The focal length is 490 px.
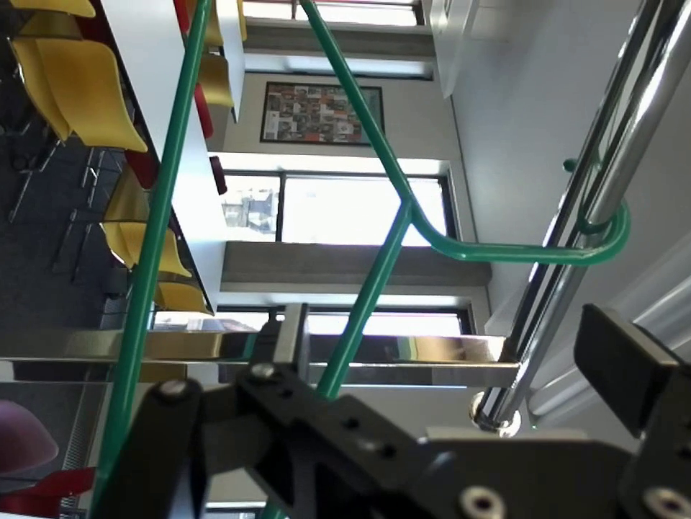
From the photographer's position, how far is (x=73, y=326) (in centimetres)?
295.7

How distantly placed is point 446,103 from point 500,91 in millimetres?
1426

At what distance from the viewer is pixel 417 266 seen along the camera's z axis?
3937 mm

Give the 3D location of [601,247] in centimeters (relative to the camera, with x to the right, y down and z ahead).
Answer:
(12.3, -0.6, 23.8)

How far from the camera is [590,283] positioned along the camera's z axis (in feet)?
5.610

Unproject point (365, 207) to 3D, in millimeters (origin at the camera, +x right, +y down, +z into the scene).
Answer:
(189, -494, 4718)

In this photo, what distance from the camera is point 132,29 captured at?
6.106 feet

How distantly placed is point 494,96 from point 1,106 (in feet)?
10.774

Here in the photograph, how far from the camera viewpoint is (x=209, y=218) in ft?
10.571

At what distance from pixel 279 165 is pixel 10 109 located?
2.643 metres

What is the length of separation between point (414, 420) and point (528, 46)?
264.3cm

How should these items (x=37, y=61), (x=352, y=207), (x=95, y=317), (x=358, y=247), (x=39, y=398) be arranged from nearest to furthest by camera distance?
(x=37, y=61)
(x=39, y=398)
(x=95, y=317)
(x=358, y=247)
(x=352, y=207)

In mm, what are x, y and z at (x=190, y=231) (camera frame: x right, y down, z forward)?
(-874, -161, 2773)

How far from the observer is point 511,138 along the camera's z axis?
3.567m

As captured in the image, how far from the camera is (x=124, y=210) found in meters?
2.516

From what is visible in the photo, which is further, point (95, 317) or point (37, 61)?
point (95, 317)

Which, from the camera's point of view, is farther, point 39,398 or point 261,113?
point 261,113

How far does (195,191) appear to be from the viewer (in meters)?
2.864

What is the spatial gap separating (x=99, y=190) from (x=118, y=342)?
336.0cm

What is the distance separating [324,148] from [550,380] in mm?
3315

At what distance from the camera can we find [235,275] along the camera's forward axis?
12.772 ft

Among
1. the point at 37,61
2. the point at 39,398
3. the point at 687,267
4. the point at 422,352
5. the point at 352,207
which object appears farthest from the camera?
the point at 352,207

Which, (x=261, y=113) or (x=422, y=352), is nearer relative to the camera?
(x=422, y=352)
